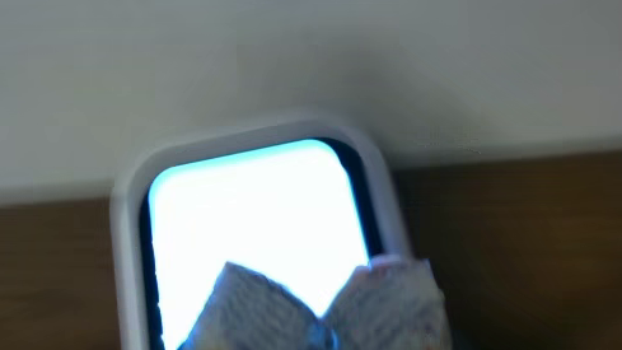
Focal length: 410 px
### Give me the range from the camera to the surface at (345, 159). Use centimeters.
13.3 centimeters

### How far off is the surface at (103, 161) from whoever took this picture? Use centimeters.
21.6 centimeters

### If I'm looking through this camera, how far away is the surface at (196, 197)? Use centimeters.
13.1 centimeters

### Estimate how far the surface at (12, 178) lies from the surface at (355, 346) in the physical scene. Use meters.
0.231 meters

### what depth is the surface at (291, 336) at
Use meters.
0.069 meters

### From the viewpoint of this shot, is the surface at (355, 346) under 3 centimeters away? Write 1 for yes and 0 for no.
0

